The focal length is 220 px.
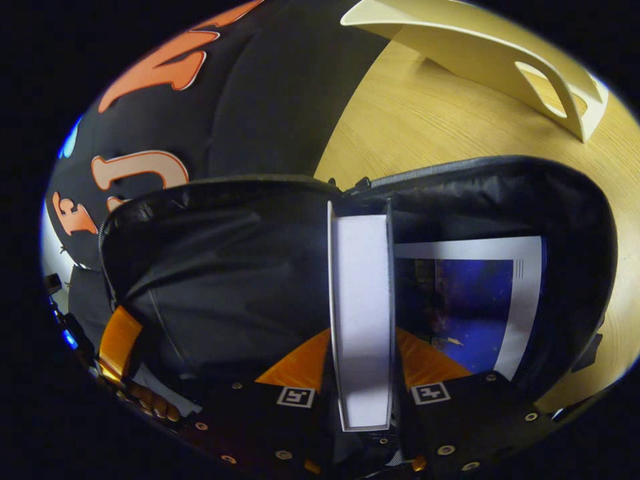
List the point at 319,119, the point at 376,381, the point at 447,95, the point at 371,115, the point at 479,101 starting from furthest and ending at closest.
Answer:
the point at 319,119 → the point at 371,115 → the point at 447,95 → the point at 479,101 → the point at 376,381

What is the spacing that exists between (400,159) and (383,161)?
4.5 cm

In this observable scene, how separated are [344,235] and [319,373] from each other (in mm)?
85

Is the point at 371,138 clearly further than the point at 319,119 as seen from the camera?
No

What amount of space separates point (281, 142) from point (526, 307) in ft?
1.931

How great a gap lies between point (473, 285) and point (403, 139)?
0.824 ft

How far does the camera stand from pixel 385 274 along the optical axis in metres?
0.109

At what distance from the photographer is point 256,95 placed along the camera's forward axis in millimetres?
353

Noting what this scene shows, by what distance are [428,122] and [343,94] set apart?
1.038ft

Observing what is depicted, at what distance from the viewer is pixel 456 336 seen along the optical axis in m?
0.150

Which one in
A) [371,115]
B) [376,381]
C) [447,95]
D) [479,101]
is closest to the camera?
[376,381]

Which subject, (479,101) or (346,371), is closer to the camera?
(346,371)

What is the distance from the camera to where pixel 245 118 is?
1.303 feet

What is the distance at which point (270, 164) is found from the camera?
548 millimetres

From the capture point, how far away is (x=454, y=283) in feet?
0.511

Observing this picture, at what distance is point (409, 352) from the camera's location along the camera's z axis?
95mm

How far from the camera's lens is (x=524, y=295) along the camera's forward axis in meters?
0.093

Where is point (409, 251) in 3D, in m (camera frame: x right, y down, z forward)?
(0.093, 0.013, 0.209)

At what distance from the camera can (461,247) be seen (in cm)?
14.8

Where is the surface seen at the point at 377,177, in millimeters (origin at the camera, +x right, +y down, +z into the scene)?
(93, -121, 334)

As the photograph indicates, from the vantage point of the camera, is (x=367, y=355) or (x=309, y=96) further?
(x=309, y=96)

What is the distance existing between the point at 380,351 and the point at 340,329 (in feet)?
0.089

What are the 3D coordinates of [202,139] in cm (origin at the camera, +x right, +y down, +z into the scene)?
(-29.4, -26.8, 40.0)
